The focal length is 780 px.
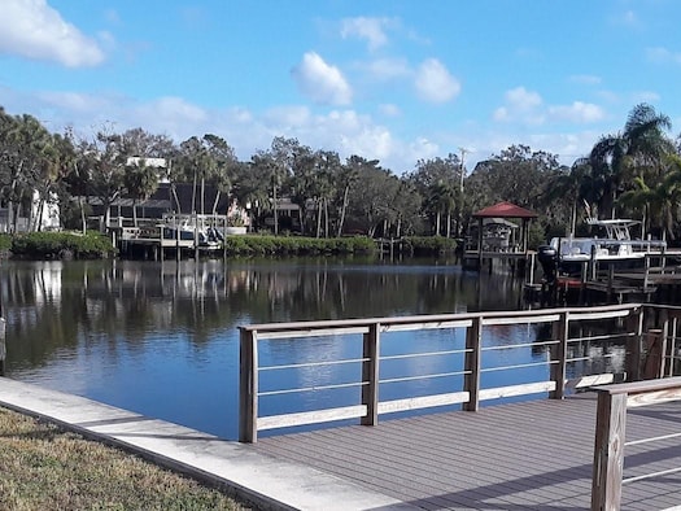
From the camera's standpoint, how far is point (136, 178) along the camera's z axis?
60.9 m

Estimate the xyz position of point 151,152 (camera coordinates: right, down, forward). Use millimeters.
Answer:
(-18204, -9912, 74959)

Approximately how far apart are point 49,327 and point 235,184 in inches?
2155

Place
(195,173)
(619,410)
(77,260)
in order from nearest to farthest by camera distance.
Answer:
(619,410) → (77,260) → (195,173)

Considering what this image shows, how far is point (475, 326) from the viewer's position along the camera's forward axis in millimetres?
7926

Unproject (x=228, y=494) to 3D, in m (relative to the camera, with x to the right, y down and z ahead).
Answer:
(-0.76, 1.63, 5.31)

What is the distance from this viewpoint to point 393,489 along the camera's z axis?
5.46 metres

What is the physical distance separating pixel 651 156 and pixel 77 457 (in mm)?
47961

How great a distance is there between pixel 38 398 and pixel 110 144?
59.5 metres

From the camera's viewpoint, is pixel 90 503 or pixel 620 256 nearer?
pixel 90 503

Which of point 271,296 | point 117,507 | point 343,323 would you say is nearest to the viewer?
point 117,507

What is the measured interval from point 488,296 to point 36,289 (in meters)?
19.4

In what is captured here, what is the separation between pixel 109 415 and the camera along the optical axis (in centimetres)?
745

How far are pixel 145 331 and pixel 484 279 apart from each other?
28441 mm

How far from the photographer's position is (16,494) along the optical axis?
5.10 meters

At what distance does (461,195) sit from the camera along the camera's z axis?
74.2 m

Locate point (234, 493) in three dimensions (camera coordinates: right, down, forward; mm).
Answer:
(-723, 1618, 5316)

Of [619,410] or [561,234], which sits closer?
[619,410]

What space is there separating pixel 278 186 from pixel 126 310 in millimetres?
49296

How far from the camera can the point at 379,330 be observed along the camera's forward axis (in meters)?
7.22

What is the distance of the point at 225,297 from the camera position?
103 feet

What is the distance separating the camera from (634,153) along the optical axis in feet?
161
